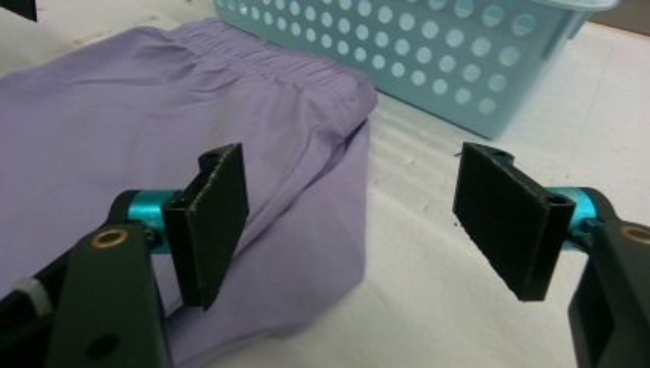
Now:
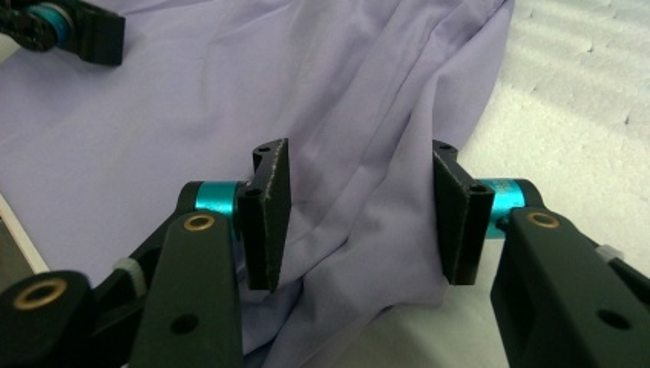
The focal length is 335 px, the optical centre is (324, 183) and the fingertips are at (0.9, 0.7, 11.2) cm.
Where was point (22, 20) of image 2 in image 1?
out of view
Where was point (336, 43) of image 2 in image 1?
[241, 130]
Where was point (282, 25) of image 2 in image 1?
[206, 113]
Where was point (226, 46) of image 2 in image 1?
[159, 121]
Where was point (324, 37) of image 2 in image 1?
[233, 127]
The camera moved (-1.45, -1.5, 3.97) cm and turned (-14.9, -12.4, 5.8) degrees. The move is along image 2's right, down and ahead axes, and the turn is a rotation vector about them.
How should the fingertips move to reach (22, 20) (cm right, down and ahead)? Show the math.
Same point in image 1: out of view, so can't triangulate
Depth ≈ 13.6 cm
Right of the camera ≈ -12.4 cm
Down from the camera ≈ -6.7 cm
Offset = (right, down, depth) − fingertips = (-12.4, -6.7, 13.6) − (0.9, 0.7, 11.2) = (-13.3, -7.4, 2.4) cm
Between the fingers? no
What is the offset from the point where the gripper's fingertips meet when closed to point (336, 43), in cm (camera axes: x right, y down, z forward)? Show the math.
Same point in image 1: (241, 130)
Lens distortion: small
Corrected for the turn = (241, 130) rotated by (14.9, 12.4, -5.8) degrees = (302, 44)
Parallax in x = 302 − 336 = -34 px
Pixels from centre = 302 − 324 = -22 px
Depth = (focal length × move right − pixels from centre × move ahead) / parallax = (335 × (-1.45) − (-22) × 3.97) / (-34) = (-485.75 − (-87.34)) / (-34) = -398.41 / (-34) = 11.7 cm
Right of the camera = (x − centre x) × depth / focal length = (336 − 324) × 11.7 / 335 = 0.4 cm
Down from the camera = (y − centre y) × depth / focal length = (43 − 183) × 11.7 / 335 = -4.9 cm
Offset = (right, down, depth) − fingertips = (0.4, -4.9, 11.7) − (0.9, 0.7, 11.2) = (-0.5, -5.6, 0.5) cm
Between the fingers? no
